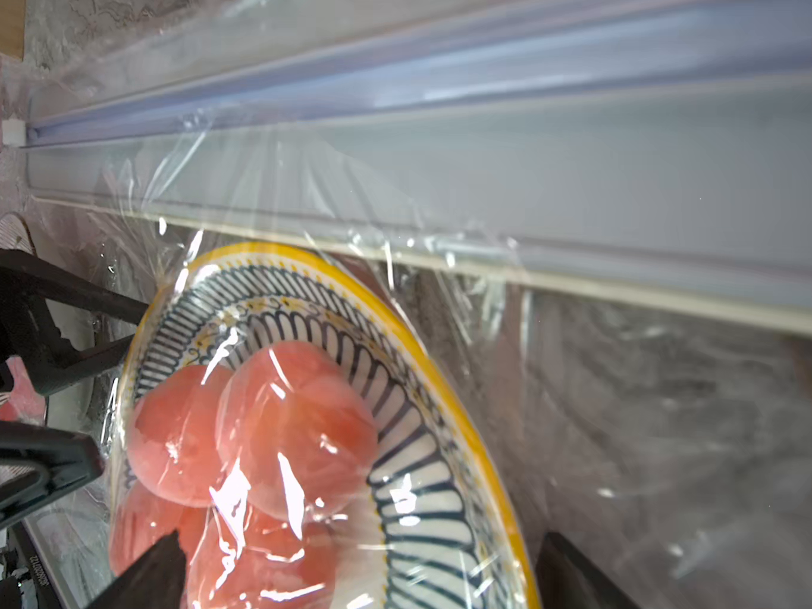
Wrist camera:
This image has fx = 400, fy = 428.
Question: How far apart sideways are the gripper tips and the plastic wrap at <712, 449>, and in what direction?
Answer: 79 millimeters right.

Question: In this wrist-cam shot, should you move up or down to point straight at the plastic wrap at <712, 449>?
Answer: Up.

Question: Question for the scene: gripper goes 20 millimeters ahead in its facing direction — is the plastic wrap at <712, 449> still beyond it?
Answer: No.

